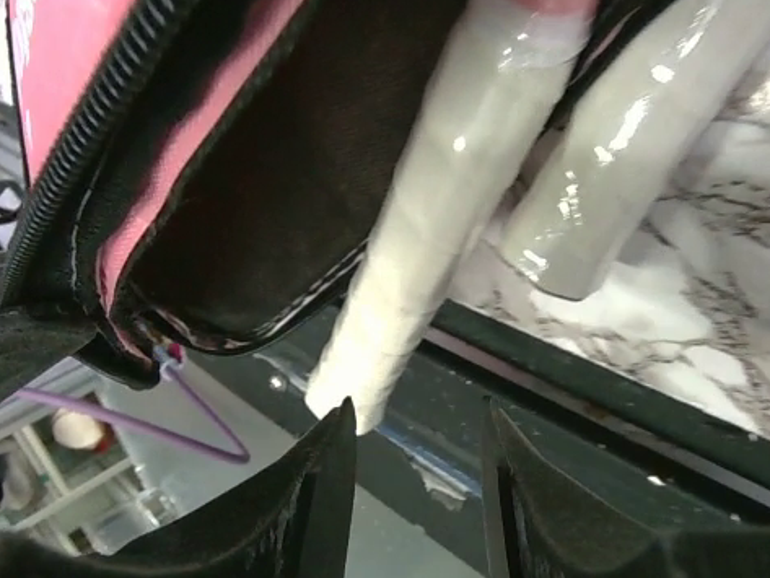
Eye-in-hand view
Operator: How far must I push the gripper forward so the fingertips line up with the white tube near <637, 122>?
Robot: The forward distance from the fingertips along the approach axis to the white tube near <637, 122> is 3.5cm.
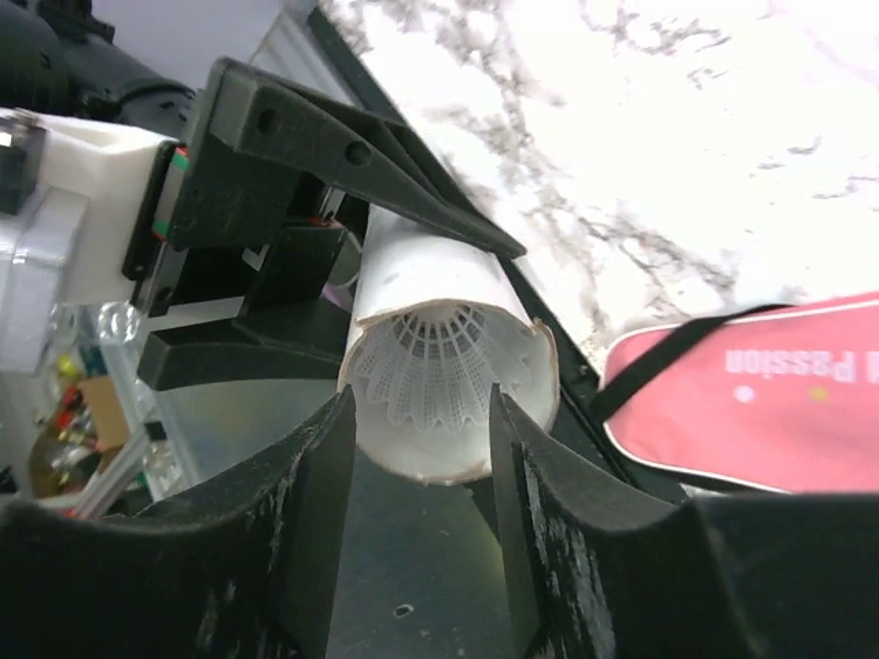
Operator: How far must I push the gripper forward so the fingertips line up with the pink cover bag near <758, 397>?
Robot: The forward distance from the fingertips along the approach axis to the pink cover bag near <758, 397> is 10.3cm.
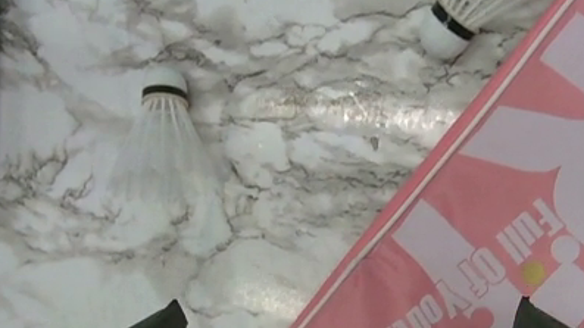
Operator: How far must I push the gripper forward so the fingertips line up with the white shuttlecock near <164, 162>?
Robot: The forward distance from the fingertips along the approach axis to the white shuttlecock near <164, 162> is 18.3cm.
